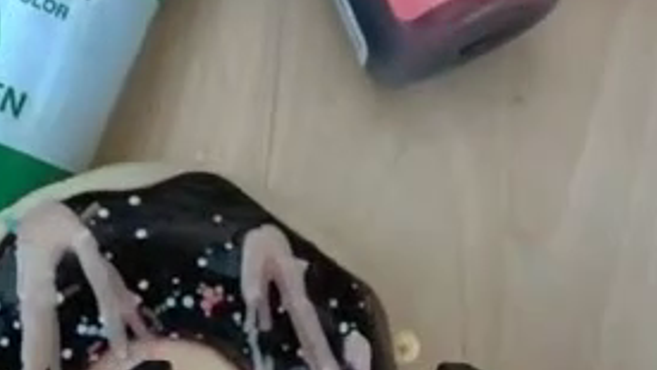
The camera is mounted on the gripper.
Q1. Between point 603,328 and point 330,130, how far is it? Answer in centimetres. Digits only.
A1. 6.5

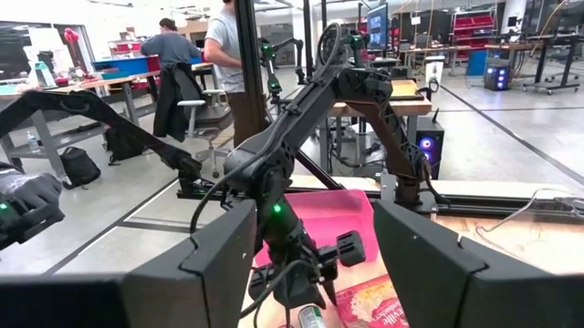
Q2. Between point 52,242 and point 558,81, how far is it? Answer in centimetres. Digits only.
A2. 729.6

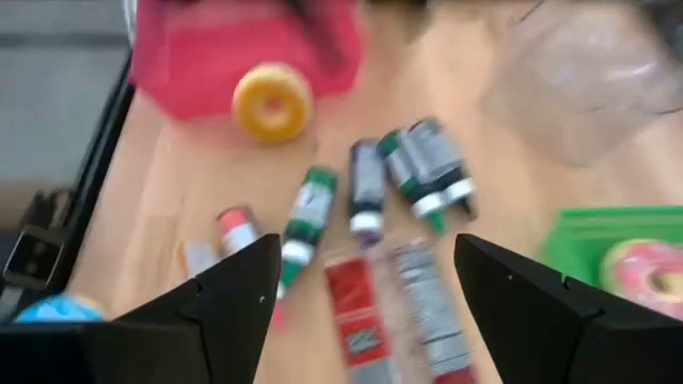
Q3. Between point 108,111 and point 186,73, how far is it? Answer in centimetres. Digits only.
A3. 10.3

